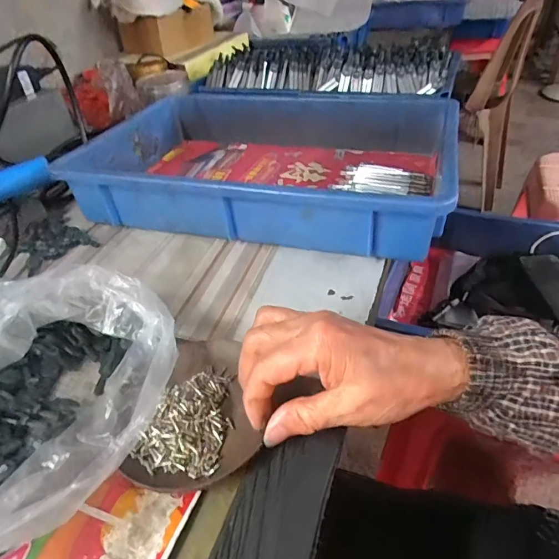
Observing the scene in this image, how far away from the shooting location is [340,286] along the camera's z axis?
0.41m

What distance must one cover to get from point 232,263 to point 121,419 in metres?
0.21

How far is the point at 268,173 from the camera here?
2.000 ft

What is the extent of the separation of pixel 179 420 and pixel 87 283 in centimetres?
14.7

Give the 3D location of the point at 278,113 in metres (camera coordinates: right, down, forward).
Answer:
(-0.001, -0.249, 0.648)

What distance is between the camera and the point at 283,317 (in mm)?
285

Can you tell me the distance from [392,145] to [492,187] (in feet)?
4.83

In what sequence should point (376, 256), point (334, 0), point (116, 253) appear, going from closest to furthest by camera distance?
point (376, 256)
point (116, 253)
point (334, 0)

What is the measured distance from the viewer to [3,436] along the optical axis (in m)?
0.29

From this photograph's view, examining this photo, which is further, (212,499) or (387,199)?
(387,199)

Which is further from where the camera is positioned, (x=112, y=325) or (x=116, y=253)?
(x=116, y=253)

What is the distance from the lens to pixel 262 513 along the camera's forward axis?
9.53 inches

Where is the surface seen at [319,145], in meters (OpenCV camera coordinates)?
(0.062, -0.210, 0.674)

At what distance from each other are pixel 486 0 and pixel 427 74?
5.897ft

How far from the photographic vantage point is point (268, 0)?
41.86 inches

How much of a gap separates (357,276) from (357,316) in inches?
2.27

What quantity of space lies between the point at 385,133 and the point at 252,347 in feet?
1.52

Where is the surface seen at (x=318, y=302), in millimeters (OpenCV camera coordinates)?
(36, 21, 395)

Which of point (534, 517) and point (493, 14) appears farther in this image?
point (493, 14)

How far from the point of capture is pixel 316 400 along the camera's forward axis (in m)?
0.25

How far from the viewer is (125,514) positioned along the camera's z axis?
0.832 ft

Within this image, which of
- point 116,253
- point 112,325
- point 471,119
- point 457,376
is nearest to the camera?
point 457,376

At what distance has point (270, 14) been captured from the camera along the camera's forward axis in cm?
109.0
